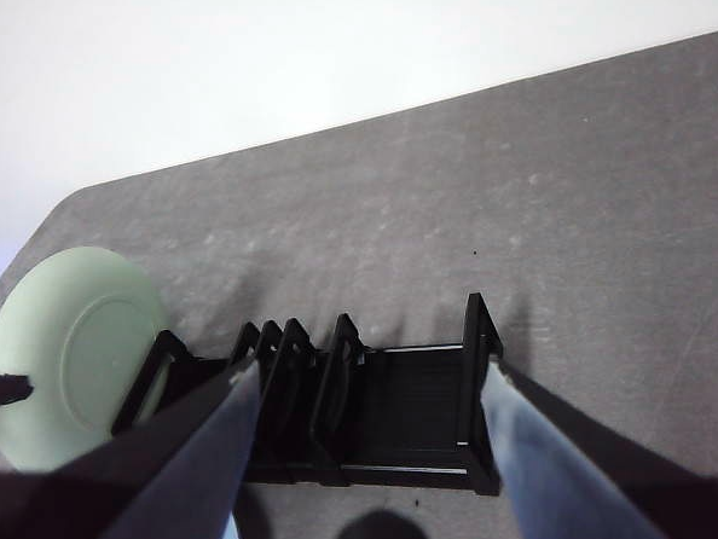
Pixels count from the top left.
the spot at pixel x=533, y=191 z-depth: 55.6 cm
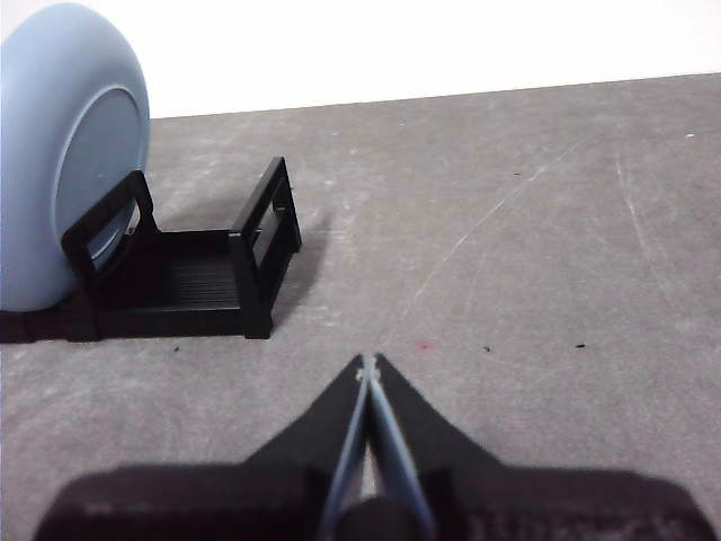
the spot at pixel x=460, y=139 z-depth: 59.3 cm
